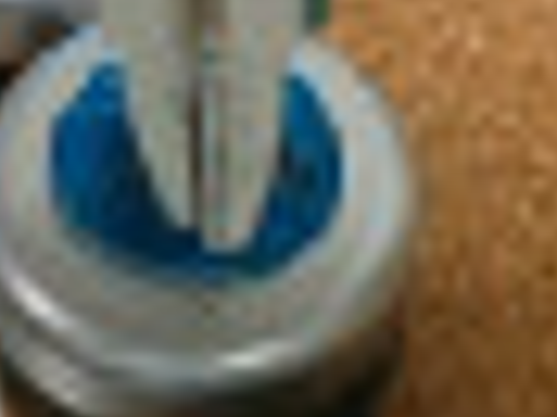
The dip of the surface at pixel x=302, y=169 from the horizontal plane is 19°.
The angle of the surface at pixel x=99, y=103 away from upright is 77°.
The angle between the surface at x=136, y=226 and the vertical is 71°.
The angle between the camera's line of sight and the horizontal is 58°.
